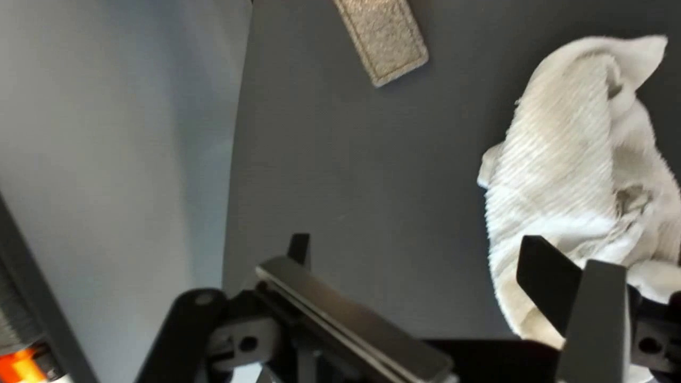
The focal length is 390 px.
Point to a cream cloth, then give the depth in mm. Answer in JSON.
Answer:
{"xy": [564, 160], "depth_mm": 296}

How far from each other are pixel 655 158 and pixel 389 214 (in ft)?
0.727

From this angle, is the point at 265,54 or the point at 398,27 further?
the point at 265,54

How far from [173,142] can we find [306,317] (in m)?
0.343

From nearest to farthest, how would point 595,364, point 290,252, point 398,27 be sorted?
point 595,364
point 290,252
point 398,27

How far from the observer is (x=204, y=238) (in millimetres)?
434

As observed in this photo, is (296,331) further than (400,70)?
No

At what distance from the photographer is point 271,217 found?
16.05 inches

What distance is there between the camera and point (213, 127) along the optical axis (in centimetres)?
38.4

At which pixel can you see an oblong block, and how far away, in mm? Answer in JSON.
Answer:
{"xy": [383, 43], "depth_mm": 305}

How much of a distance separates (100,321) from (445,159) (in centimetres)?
37.6

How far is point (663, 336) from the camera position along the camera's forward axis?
0.365ft

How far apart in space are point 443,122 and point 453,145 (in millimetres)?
23

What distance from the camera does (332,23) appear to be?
13.04 inches

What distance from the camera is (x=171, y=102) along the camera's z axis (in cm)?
37.3

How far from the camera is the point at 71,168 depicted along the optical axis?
353 millimetres

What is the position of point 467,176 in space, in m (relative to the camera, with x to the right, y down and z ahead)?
(0.115, -0.016, 0.358)

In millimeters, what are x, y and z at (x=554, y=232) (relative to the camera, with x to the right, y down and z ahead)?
(167, 30, 308)

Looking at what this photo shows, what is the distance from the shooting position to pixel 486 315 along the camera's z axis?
0.406 m
